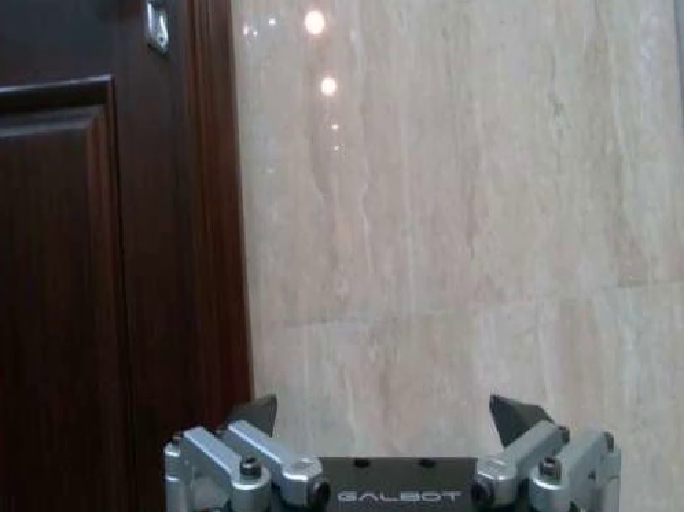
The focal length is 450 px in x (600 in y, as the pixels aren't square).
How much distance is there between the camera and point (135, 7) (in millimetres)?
615

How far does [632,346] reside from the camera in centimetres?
47.7

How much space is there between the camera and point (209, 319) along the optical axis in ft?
1.60

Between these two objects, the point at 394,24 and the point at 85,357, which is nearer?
the point at 394,24

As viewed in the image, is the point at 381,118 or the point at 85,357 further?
the point at 85,357

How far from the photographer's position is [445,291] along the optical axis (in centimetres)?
49.2

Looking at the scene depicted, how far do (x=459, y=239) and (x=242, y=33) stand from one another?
0.30m

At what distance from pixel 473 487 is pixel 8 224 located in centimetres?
69.4

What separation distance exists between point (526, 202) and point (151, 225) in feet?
1.56

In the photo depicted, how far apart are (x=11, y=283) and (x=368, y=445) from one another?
50.8 cm

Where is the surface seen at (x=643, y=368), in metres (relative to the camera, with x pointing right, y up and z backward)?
(0.336, -0.094, -0.476)

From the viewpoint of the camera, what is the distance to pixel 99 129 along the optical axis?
615 millimetres

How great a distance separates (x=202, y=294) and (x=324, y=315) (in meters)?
0.13

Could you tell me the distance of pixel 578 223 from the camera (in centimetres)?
48.5

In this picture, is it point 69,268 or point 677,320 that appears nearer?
point 677,320

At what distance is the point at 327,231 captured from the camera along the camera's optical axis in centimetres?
50.1

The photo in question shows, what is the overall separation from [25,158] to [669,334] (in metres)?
0.82

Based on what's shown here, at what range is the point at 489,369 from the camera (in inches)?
19.15

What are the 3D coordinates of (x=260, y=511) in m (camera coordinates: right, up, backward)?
(-0.023, -0.054, -0.126)

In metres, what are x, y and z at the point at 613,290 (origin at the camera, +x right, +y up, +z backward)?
(0.303, -0.029, -0.481)

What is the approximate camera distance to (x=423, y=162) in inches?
19.58
